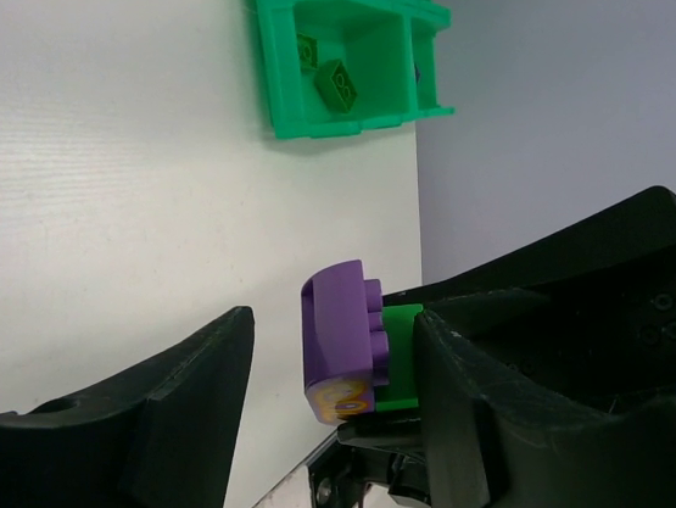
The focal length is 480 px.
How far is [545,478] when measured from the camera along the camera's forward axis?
0.051 m

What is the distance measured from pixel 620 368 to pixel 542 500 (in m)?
0.127

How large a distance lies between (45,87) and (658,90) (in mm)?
673

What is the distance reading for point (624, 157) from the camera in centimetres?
63.5

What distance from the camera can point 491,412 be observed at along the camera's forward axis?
0.070 metres

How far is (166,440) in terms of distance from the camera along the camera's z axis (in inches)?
3.17

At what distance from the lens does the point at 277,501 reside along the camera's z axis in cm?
47.7

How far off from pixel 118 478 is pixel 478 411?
2.10 inches

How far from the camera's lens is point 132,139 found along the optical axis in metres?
0.329

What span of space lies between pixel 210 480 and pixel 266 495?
0.406 meters

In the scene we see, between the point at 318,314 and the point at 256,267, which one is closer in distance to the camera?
the point at 318,314

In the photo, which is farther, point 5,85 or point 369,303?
point 5,85

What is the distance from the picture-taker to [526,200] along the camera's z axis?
2.339 ft

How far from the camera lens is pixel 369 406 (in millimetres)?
134

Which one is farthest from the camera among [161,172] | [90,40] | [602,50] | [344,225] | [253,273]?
[602,50]

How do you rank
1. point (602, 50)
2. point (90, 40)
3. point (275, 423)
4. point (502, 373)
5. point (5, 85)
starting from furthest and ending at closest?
point (602, 50), point (275, 423), point (90, 40), point (5, 85), point (502, 373)

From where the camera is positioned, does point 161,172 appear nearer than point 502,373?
No

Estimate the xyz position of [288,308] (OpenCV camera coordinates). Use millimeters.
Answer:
(-50, 55, 480)

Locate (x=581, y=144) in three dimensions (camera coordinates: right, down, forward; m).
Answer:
(0.342, -0.154, 0.659)

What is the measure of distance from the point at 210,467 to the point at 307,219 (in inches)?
15.99

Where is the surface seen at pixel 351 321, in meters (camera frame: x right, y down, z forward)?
(0.003, 0.017, 0.119)

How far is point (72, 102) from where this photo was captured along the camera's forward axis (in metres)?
0.294

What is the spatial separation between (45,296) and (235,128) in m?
0.202
